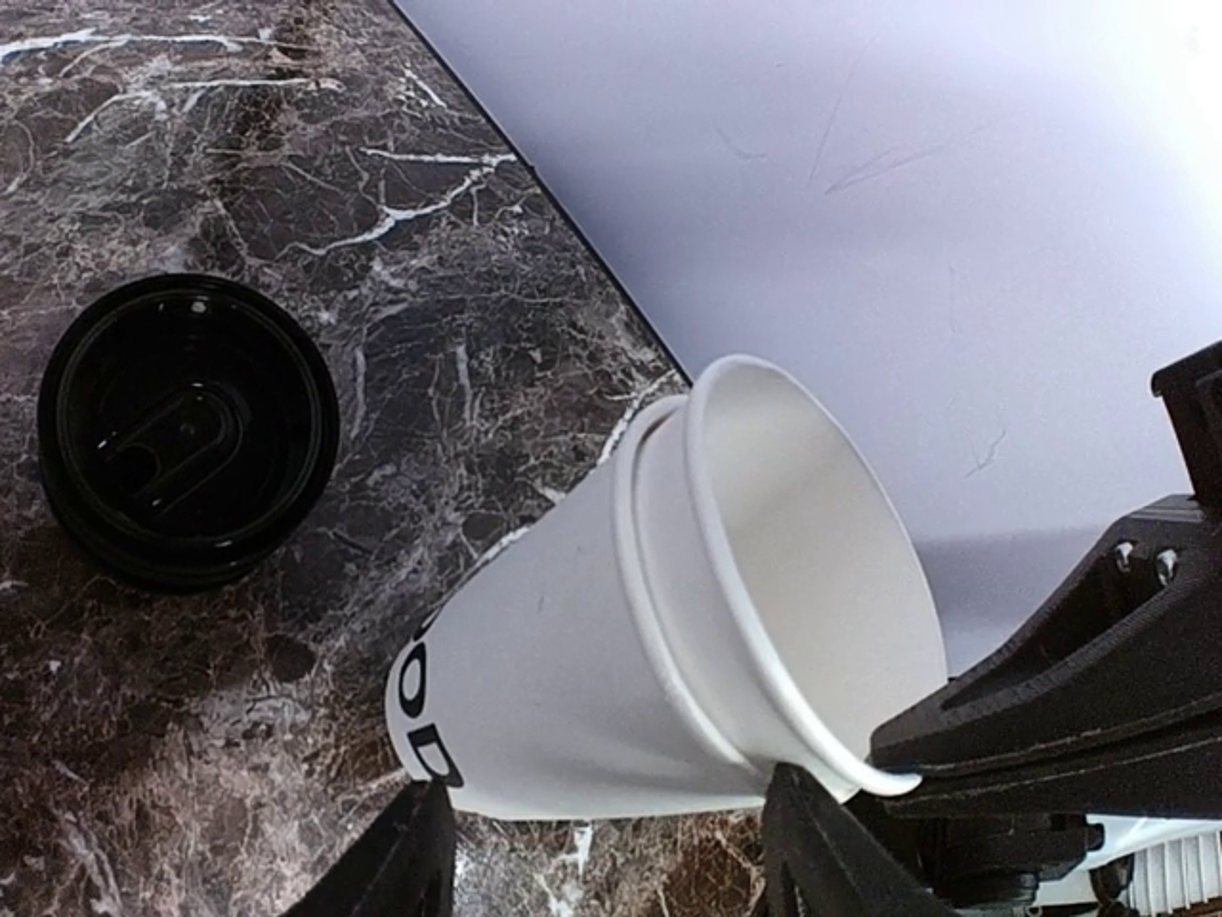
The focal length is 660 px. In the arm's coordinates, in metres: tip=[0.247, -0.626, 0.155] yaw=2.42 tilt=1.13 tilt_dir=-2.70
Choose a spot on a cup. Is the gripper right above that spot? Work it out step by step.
Cup: at (715, 616)
Going straight down, the gripper lands at: (336, 804)
Error right in the image ≈ -0.005 m (measured parallel to the ground, though from here the point appears right of the landing spot)
Error up in the image ≈ 0.024 m
Image right, in the arm's axes = (cos(yaw), sin(yaw)) = (cos(2.42), sin(2.42)) = (-0.751, 0.661)
Image up, in the arm's axes = (-sin(yaw), cos(yaw)) = (-0.661, -0.751)
Move = error right × image right + error up × image up = -0.005 × (-0.751, 0.661) + 0.024 × (-0.661, -0.751) = (-0.012, -0.021) m
Goal = tip + move = (0.247, -0.626) + (-0.012, -0.021) = (0.235, -0.647) m
Length of the move = √((-0.012)² + (-0.021)²) = 0.024 m
Lined up (within 0.02 m)? 0.024 ≥ 0.02, so no
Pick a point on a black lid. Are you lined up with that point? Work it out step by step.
Black lid: at (188, 411)
Going straight down, the gripper lands at: (336, 804)
Error right in the image ≈ -0.077 m
Error up in the image ≈ 0.100 m
Image right, in the arm's axes = (cos(yaw), sin(yaw)) = (cos(2.42), sin(2.42)) = (-0.751, 0.661)
Image up, in the arm's axes = (-sin(yaw), cos(yaw)) = (-0.661, -0.751)
Move = error right × image right + error up × image up = -0.077 × (-0.751, 0.661) + 0.100 × (-0.661, -0.751) = (-0.008, -0.126) m
Goal = tip + move = (0.247, -0.626) + (-0.008, -0.126) = (0.239, -0.752) m
Length of the move = √((-0.008)² + (-0.126)²) = 0.126 m
Lined up (within 0.02 m)? 0.126 ≥ 0.02, so no
